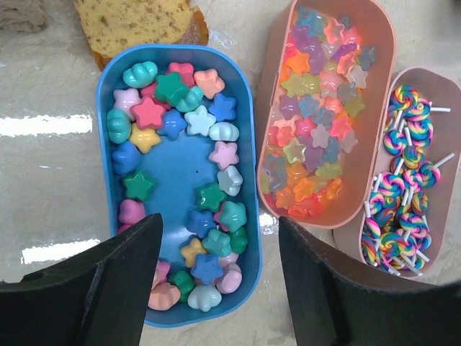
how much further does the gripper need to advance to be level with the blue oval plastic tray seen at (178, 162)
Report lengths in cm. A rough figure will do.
8 centimeters
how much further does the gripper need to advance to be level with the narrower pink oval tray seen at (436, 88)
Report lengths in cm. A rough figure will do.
16 centimeters
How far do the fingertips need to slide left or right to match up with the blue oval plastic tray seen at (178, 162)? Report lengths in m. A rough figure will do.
left by 0.04 meters
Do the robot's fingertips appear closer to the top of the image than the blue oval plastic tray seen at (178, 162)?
no
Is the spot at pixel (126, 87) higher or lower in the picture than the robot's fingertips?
higher
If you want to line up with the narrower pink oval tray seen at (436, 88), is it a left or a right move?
right
